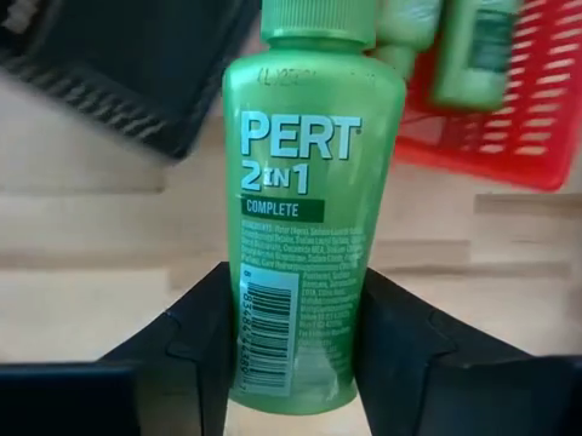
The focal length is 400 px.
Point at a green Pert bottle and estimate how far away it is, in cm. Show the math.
Pixel: (309, 207)
Endpoints: (227, 207), (378, 207)
Span in pixels = 378 - 227 = 151 px
Actual span: about 3.0 cm
Depth = focal length * actual span / span in pixels = 400 * 3.0 / 151 = 7.9 cm
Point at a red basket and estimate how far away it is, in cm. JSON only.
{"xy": [551, 109], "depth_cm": 18.7}
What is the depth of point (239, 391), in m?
0.085
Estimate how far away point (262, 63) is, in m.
0.070
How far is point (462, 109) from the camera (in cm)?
20.6
